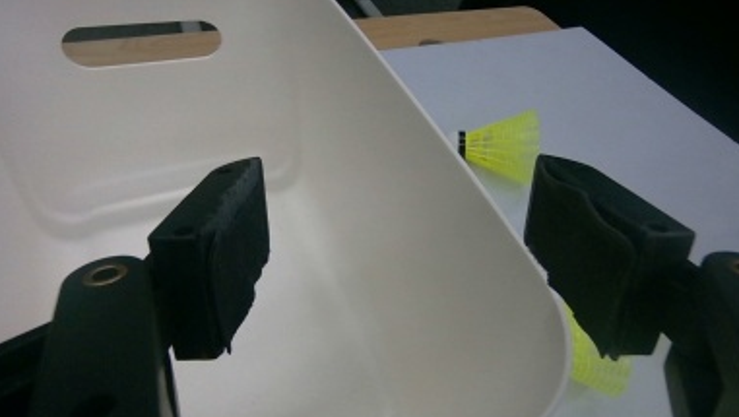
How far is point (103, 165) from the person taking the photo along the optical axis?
10.96 inches

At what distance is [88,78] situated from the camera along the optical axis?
0.780ft

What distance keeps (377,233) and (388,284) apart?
29 mm

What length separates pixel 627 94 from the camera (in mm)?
529

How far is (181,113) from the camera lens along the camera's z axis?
0.280 metres

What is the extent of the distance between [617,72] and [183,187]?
1.850 ft

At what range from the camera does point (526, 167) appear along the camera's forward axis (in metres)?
0.354

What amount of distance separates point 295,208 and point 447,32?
1.259 feet

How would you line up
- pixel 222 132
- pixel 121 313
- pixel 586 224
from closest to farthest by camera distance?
1. pixel 121 313
2. pixel 586 224
3. pixel 222 132

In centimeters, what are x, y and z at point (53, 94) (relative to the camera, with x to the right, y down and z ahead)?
(-17.8, -6.4, 23.4)

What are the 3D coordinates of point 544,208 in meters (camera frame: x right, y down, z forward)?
(0.039, 0.000, 0.095)

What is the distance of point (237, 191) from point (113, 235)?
0.224 m

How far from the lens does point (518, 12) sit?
65.3cm

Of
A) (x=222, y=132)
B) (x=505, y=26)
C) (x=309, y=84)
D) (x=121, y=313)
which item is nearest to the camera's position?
(x=121, y=313)

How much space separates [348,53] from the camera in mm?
212

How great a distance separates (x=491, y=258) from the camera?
15.4cm

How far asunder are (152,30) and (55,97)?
0.846 feet

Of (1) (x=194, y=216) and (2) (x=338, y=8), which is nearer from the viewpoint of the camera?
(1) (x=194, y=216)

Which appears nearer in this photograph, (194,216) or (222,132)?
(194,216)

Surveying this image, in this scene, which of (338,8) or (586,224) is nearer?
(586,224)

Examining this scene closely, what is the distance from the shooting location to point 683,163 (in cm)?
45.6

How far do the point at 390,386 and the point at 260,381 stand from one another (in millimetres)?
73

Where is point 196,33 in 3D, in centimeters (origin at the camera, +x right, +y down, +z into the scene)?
(-18.9, -19.1, 45.5)
